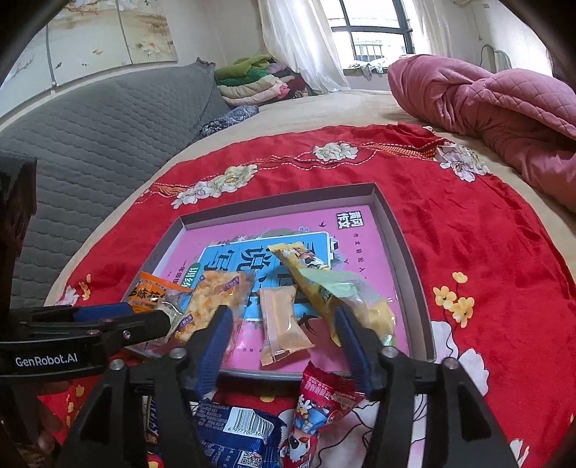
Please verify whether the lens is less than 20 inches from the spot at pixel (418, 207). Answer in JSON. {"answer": true}
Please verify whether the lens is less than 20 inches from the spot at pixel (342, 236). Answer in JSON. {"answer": true}
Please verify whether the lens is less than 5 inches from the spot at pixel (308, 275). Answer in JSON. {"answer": false}
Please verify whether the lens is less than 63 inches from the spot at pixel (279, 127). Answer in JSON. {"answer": true}
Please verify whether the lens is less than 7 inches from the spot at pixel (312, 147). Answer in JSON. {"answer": false}
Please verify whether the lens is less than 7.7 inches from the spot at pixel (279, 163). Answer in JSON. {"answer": false}
